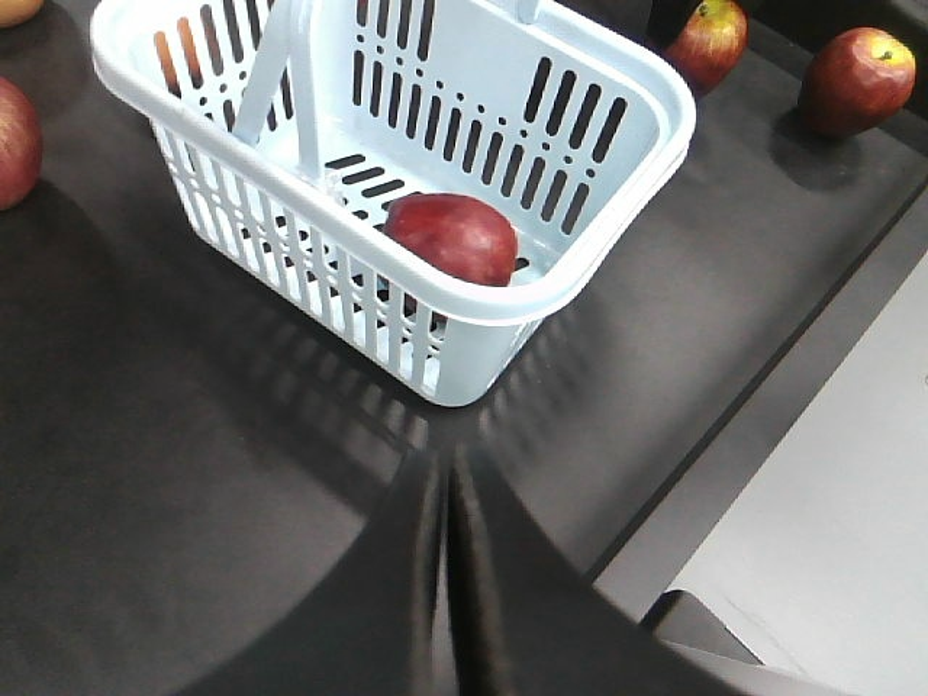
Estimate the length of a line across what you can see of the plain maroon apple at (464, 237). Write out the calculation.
True span ~ 8.1 cm
Endpoints: (393, 202), (516, 263)
Span in the image = sqrt((516 - 393)**2 + (263 - 202)**2) = 137 px
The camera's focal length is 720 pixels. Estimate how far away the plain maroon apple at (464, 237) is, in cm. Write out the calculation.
Distance from the camera = focal length * true span / span in the image = 720 * 8.1 / 137 = 42.6 cm
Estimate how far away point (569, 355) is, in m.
0.455
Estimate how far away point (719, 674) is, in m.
0.326
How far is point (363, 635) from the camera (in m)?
0.067
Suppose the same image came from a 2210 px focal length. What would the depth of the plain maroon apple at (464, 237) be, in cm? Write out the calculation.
Distance from the camera = focal length * true span / span in the image = 2210 * 8.1 / 137 = 130.7 cm
